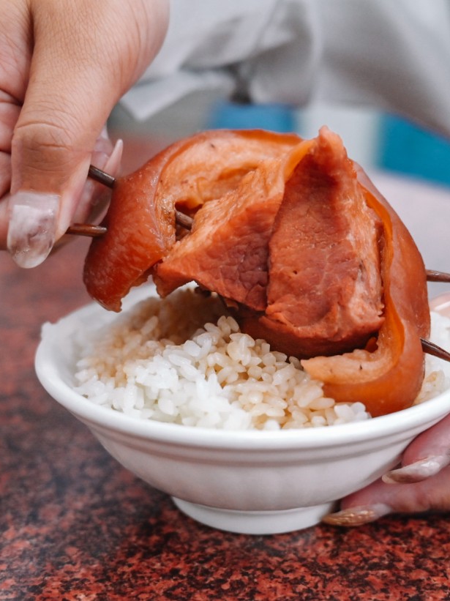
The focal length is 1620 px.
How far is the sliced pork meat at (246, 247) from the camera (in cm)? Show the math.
Endpoints: (111, 193), (431, 321)
Actual size ≈ 11.2 cm
Apparent size = √((431 - 111)² + (321 - 193)²) = 345 px
Distance = focal length × actual size / apparent size = 1620 × 11.2 / 345 = 52.6 cm
